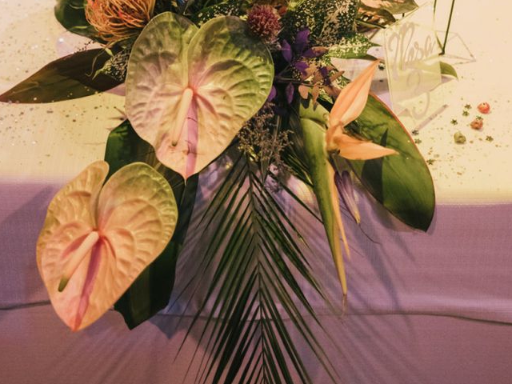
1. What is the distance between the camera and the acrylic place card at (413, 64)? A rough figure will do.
Around 1.22 m.
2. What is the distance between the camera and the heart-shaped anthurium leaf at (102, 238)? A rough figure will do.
Around 1.03 m.
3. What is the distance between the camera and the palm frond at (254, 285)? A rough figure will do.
Around 1.17 m.
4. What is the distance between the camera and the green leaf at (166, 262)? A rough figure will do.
Around 1.12 m.
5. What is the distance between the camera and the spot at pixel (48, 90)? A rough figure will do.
Around 1.24 m.
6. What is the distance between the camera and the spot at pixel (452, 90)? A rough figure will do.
Around 1.29 m.
